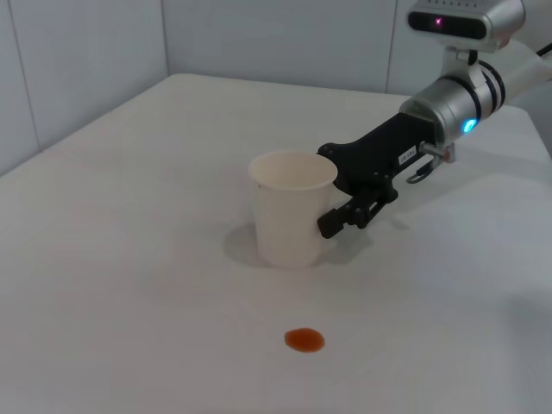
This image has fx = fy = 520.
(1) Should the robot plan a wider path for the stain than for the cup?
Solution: no
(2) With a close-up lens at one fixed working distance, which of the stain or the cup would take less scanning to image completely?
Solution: the stain
